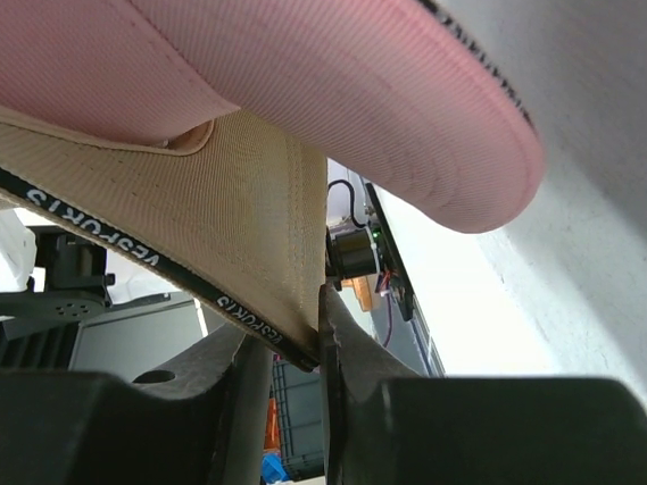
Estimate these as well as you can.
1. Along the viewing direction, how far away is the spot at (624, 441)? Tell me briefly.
31 millimeters, roughly.
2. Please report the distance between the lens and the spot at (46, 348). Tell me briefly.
Looks like 3200 millimeters.
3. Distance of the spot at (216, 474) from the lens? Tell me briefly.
About 66 millimeters from the camera.
